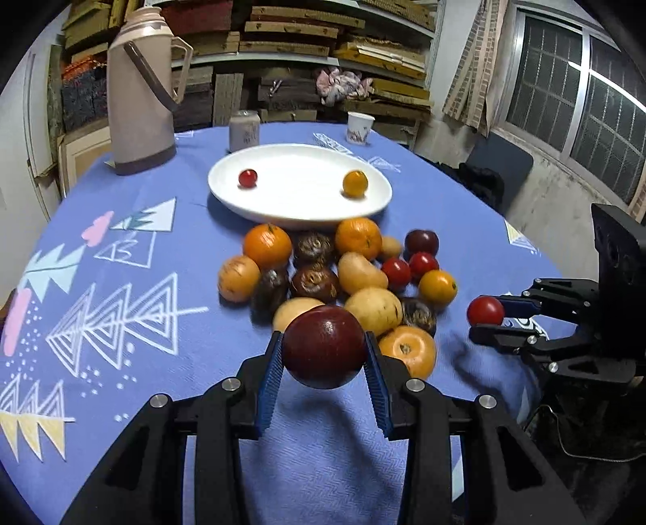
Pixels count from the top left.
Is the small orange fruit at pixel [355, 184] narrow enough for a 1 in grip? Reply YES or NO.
NO
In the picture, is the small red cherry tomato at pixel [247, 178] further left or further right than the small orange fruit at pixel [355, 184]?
left
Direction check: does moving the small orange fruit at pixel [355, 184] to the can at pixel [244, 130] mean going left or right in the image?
left
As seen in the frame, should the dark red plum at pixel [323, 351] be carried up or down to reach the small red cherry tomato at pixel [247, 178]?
up
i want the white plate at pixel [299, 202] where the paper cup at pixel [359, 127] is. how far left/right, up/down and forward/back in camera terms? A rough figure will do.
right by 5 in; up by 11 in; forward by 10 in
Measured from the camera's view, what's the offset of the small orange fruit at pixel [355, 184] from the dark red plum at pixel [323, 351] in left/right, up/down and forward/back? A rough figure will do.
right by 2 in; up by 6 in; forward by 9 in
